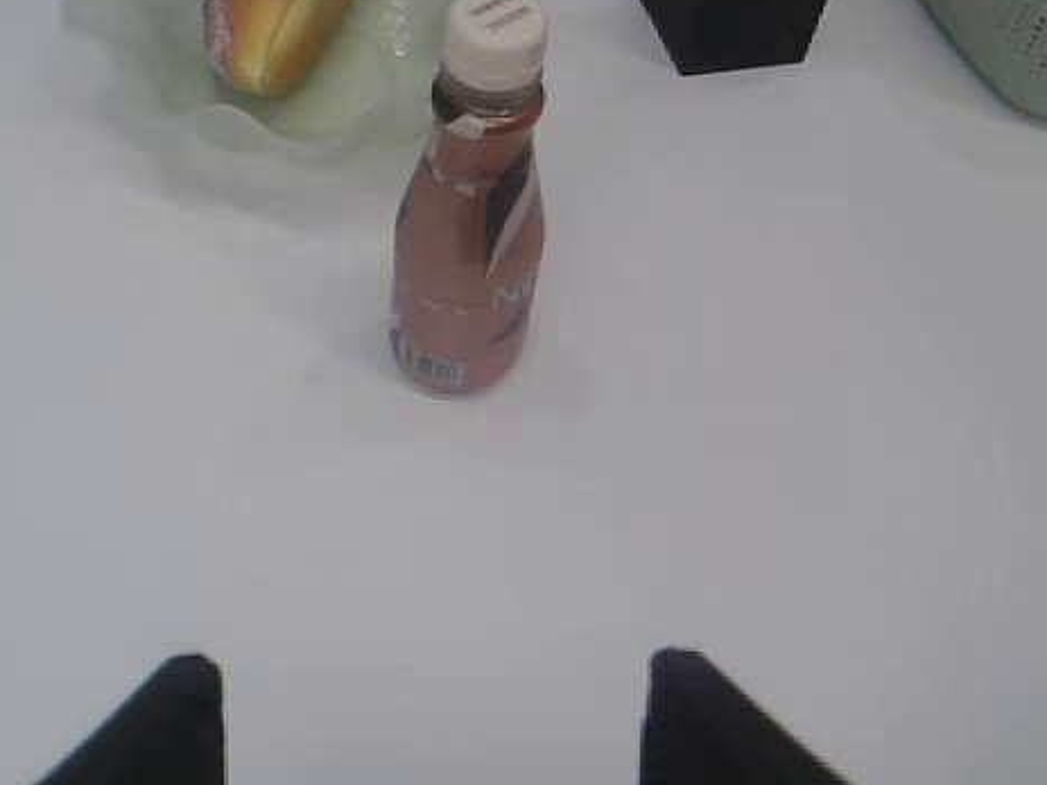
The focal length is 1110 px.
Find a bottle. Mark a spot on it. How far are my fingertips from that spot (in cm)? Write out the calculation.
Where the fingertips would meet: at (435, 734), depth ~ 12.0 cm
Bottle: at (471, 216), depth ~ 37.6 cm
Forward = object depth - fingertip depth = 37.6 - 12.0 = 25.6 cm
Right of the fingertips ~ 1.7 cm
Down from the fingertips ~ -10.8 cm
Distance = sqrt(forward**2 + right**2 + down**2) = sqrt(25.6**2 + 1.7**2 + (-10.8)**2) = 27.8 cm
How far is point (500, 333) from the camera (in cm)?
42.2
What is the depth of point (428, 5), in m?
0.556
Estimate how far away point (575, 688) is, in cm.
38.8
